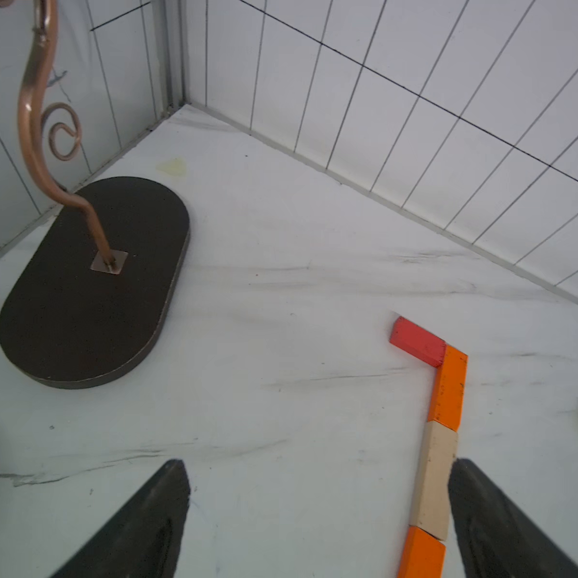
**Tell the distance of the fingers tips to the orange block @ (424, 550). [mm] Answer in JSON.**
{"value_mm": 248}

